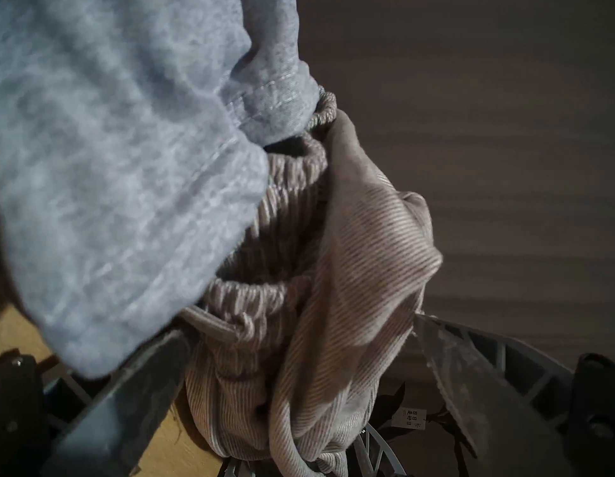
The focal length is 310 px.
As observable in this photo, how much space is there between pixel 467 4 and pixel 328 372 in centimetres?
83.5

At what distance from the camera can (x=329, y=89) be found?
0.767m

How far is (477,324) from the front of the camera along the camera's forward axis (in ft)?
3.621

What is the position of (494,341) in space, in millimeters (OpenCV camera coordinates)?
(50, 28, 77)

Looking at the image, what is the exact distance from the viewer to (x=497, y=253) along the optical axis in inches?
36.23

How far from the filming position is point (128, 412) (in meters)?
0.068

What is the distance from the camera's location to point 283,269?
0.351 feet

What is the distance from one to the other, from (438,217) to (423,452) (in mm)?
854

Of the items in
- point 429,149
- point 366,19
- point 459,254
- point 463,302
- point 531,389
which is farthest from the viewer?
point 463,302

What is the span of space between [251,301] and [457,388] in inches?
2.55

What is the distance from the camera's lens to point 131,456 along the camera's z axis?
68 millimetres

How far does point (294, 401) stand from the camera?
0.336 feet

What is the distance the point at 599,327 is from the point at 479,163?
0.914 metres

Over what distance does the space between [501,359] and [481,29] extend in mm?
824

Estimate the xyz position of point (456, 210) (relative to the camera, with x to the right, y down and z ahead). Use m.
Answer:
(0.433, -0.080, 0.871)

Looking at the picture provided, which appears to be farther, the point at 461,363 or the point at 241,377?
the point at 241,377

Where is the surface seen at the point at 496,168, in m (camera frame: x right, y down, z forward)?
(0.508, -0.188, 0.782)

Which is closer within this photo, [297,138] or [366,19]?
[297,138]

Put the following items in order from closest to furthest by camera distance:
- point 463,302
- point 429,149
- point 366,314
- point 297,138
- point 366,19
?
1. point 366,314
2. point 297,138
3. point 366,19
4. point 429,149
5. point 463,302

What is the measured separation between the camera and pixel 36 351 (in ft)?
0.228

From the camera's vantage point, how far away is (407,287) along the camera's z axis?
0.082 m

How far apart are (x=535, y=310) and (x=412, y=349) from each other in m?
0.499
